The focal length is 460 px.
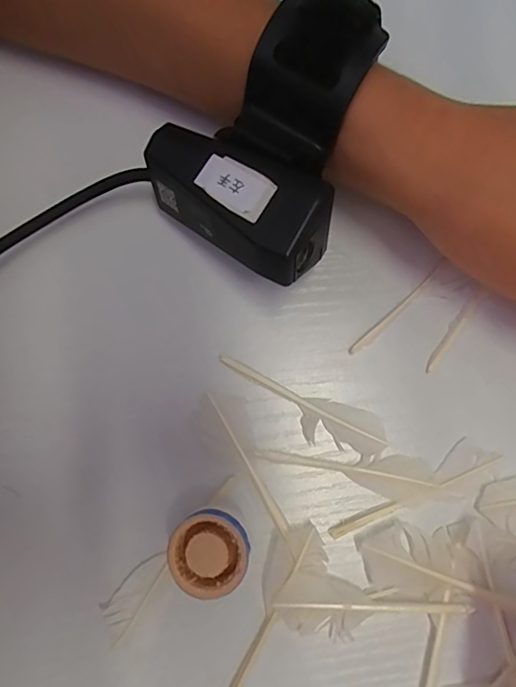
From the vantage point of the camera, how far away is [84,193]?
0.19 m

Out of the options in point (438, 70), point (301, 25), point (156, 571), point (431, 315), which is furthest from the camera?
point (438, 70)

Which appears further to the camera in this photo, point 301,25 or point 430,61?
point 430,61

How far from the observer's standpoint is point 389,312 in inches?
7.48

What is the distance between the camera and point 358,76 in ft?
0.49

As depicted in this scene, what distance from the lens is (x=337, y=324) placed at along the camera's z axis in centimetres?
18.8

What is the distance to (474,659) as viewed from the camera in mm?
165

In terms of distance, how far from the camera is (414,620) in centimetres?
17.1

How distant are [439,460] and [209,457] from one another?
88 mm

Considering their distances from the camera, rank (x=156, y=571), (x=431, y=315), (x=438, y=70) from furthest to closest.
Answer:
(x=438, y=70), (x=431, y=315), (x=156, y=571)

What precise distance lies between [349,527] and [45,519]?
0.11 meters

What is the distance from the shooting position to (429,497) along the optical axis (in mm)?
176

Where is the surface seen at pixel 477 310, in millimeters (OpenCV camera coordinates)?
(90, -14, 189)

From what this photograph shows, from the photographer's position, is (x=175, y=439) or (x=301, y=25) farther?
(x=175, y=439)

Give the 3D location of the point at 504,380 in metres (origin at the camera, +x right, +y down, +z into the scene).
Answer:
(0.098, 0.015, 0.185)

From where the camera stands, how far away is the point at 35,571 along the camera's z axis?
17.3 centimetres

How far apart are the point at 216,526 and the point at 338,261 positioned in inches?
4.40

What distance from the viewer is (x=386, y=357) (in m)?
0.19

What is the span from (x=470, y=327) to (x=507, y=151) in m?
0.07

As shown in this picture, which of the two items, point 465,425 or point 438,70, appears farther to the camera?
point 438,70

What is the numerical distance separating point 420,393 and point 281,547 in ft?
0.26

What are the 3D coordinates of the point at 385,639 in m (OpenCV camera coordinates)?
(0.047, 0.110, 0.172)

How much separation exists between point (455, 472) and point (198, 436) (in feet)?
0.33
